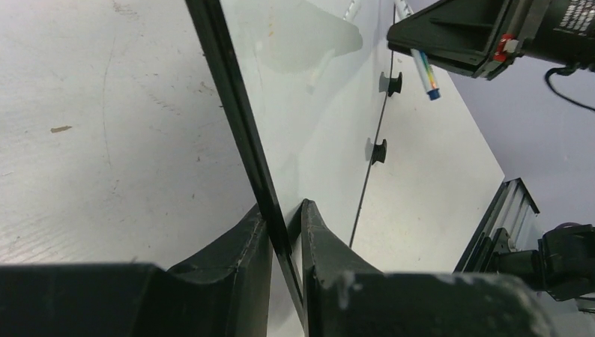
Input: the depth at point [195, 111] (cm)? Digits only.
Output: 29.9
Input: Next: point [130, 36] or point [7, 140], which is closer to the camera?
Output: point [7, 140]
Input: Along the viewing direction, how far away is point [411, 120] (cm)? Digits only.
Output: 53.5
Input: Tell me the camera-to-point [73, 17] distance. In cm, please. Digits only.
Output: 25.9
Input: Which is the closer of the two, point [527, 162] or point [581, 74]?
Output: point [581, 74]
